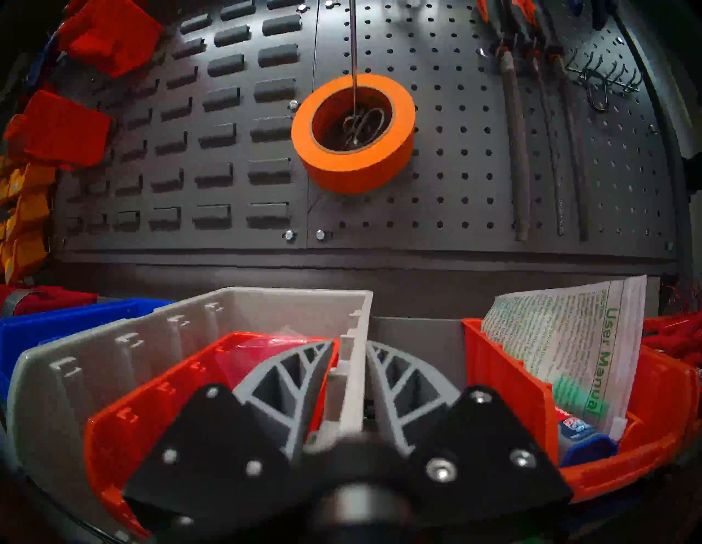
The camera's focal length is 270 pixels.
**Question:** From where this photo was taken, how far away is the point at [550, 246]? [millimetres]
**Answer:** 248 mm

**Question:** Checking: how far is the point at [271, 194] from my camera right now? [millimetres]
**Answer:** 299 mm

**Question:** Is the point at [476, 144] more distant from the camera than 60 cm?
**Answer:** nope

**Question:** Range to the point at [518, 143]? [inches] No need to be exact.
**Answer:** 9 in

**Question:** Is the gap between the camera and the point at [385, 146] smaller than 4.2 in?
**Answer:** nope

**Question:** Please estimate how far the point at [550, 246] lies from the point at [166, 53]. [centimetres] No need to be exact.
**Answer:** 57 cm

